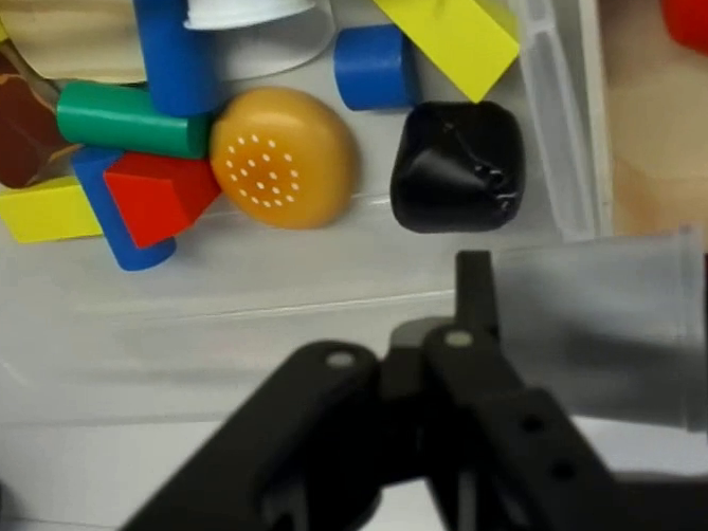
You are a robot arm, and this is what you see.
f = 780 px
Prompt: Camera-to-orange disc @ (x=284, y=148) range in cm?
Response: In this image, the depth of the orange disc @ (x=284, y=148) is roughly 34.1 cm.

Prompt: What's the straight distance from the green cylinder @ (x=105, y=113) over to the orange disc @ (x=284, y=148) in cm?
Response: The actual distance between the green cylinder @ (x=105, y=113) and the orange disc @ (x=284, y=148) is close to 8.0 cm.

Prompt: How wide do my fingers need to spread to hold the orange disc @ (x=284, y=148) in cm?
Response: The true width of the orange disc @ (x=284, y=148) is 6.7 cm.

